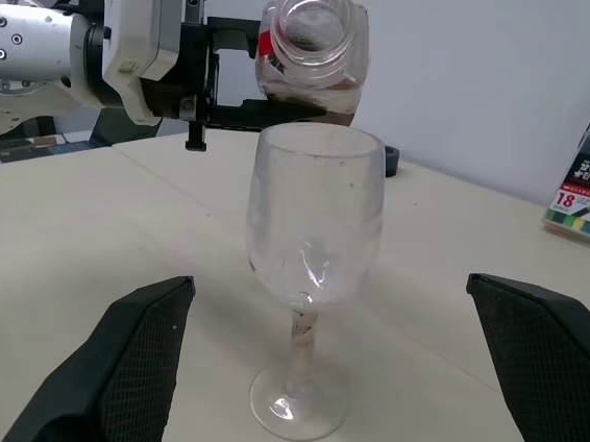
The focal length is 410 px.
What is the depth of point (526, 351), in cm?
7.9
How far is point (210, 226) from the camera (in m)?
0.49
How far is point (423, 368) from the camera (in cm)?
30.9
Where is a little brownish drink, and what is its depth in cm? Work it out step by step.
Pixel: (327, 92)
Opposite edges: (258, 49), (368, 65)
Size in the image = sqrt((368 - 258)^2 + (65 - 49)^2) = 111 px
True size: about 6.1 cm
Distance = focal length * true size / size in the image = 410 * 6.1 / 111 = 22.5 cm
